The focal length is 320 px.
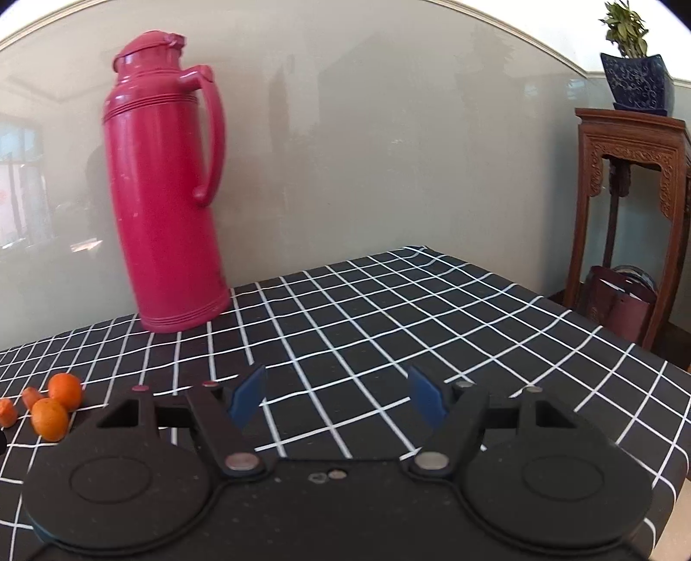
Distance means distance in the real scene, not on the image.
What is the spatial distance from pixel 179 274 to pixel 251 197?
0.583 feet

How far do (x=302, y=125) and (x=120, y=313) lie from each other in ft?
1.355

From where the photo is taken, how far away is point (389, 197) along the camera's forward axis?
1.803 feet

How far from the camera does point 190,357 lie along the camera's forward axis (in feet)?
0.997

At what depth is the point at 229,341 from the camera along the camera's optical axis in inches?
12.96

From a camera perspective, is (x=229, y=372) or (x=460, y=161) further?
(x=460, y=161)

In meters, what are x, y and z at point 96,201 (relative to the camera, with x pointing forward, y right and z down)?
(0.363, -0.358, -0.136)

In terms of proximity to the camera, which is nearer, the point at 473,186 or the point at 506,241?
the point at 473,186

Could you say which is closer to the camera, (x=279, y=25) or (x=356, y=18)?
(x=279, y=25)

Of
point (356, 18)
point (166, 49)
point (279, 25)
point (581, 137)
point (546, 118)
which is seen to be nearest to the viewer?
point (166, 49)

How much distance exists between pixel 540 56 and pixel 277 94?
2.533 feet

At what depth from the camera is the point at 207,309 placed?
0.372 m

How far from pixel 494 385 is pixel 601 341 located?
0.144m

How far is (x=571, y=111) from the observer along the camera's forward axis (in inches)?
27.13

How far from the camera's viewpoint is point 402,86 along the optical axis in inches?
19.16

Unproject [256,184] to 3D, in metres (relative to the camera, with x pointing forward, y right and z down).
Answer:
(0.456, -0.124, -0.165)

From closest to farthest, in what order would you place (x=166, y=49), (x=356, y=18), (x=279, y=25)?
1. (x=166, y=49)
2. (x=279, y=25)
3. (x=356, y=18)

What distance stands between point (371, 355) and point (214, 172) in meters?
0.255

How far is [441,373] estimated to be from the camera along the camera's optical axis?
253 mm

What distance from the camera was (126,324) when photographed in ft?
1.246

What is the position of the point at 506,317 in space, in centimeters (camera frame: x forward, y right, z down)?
(31.8, 18.3, 2.6)

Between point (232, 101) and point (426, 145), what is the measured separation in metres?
0.352

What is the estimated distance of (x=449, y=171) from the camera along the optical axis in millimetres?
581
